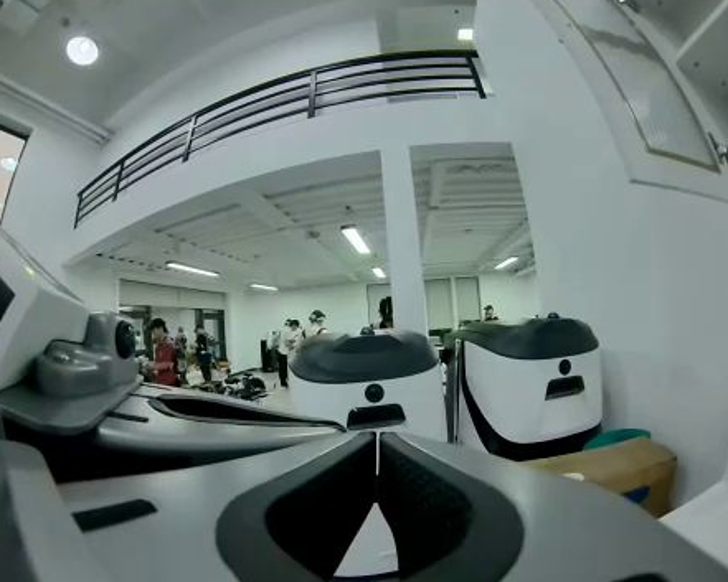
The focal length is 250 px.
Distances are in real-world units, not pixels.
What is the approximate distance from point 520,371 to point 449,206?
2789 millimetres

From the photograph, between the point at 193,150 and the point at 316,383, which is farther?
the point at 193,150

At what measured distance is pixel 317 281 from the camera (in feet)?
15.14

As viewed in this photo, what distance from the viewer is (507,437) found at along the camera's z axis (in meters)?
0.67

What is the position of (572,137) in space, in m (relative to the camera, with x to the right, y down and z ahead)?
(0.952, -0.747, 0.864)

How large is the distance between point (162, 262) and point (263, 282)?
2.04 m

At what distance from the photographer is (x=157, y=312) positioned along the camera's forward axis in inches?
177.70

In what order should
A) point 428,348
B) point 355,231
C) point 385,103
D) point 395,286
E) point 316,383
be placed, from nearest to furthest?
point 316,383 < point 428,348 < point 395,286 < point 385,103 < point 355,231

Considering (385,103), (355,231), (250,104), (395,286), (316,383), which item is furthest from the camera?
(355,231)

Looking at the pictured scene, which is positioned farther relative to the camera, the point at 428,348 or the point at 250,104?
the point at 250,104

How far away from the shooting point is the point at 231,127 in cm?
229.4

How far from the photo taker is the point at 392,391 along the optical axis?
661 mm

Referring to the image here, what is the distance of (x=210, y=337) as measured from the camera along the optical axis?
15.870 feet

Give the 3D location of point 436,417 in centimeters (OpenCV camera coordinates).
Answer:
(22.1, 38.9, 68.8)

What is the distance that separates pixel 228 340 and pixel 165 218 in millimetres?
3199

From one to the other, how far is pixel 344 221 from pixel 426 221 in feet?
3.68

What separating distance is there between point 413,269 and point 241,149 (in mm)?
1825

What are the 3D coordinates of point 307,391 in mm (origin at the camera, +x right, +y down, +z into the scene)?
(-164, 287, 677)

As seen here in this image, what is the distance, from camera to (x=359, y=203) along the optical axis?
2961 millimetres

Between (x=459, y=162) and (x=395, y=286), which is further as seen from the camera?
(x=459, y=162)

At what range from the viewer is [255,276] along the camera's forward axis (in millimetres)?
4470

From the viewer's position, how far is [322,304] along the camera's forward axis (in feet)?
15.37

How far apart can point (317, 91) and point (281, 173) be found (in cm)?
102.8
